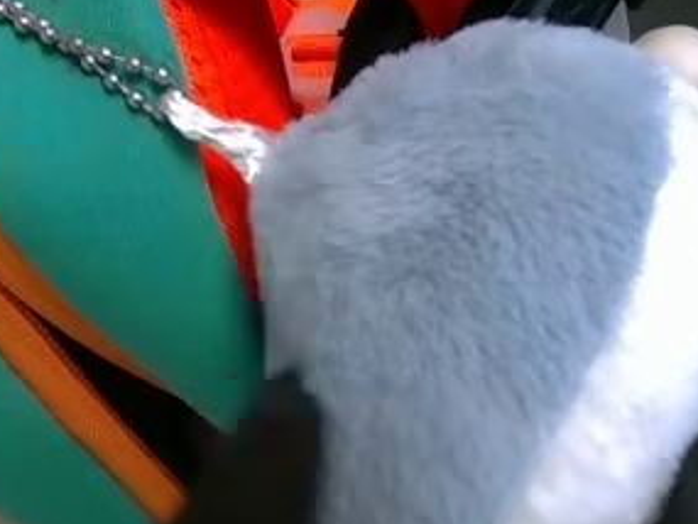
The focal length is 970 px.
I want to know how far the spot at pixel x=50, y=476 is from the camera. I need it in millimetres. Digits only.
158
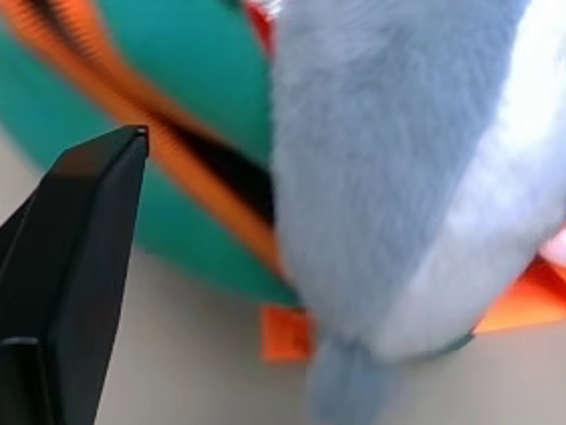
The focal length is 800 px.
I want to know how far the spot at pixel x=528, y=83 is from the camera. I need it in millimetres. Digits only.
110
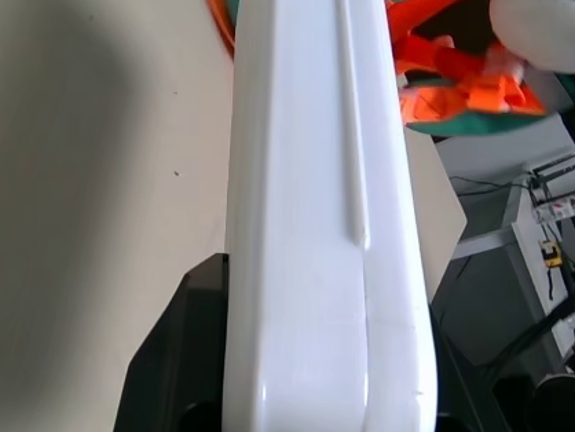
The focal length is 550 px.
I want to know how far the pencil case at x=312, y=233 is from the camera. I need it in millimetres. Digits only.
89
